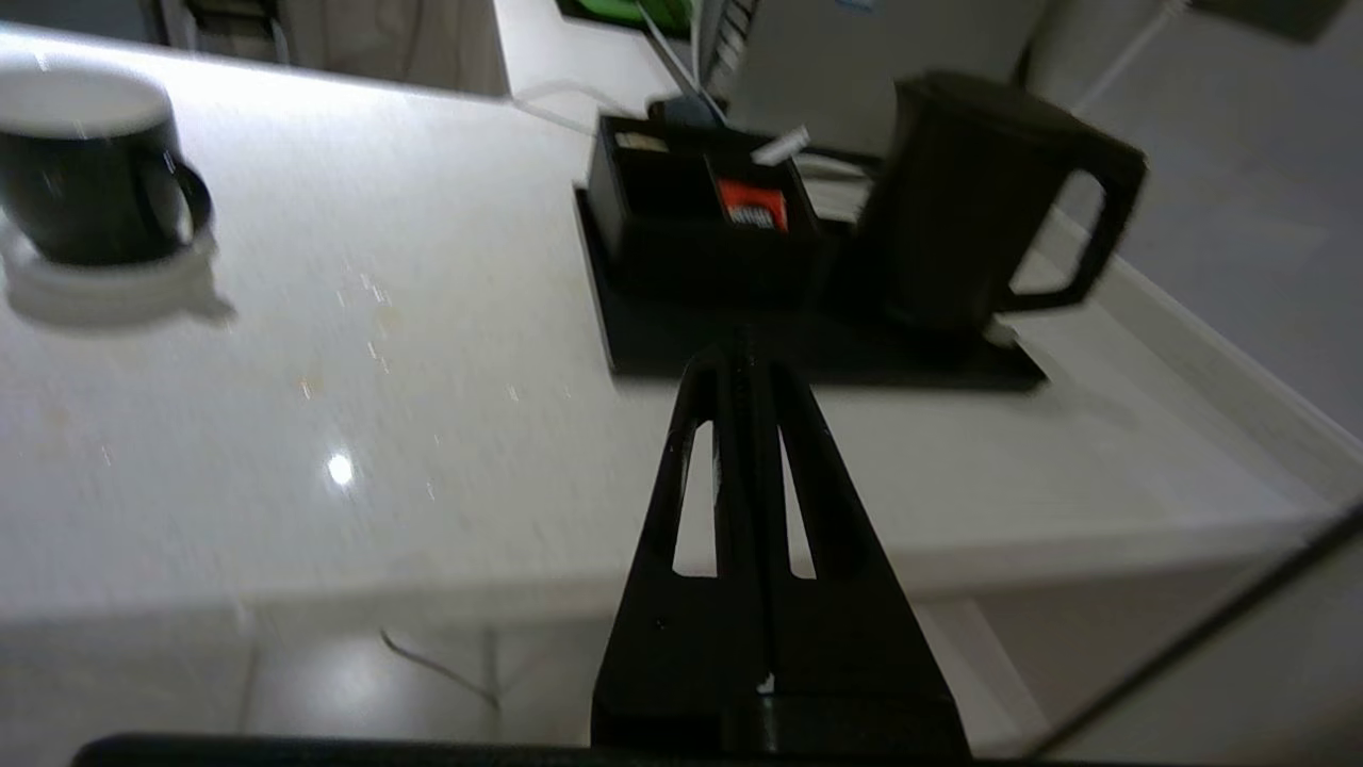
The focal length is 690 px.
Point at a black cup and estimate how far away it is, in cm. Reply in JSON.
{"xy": [89, 176], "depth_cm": 34.9}
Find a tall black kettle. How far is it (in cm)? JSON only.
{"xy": [975, 201], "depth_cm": 46.4}
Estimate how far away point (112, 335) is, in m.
0.368
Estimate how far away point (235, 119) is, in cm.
57.3
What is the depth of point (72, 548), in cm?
27.8
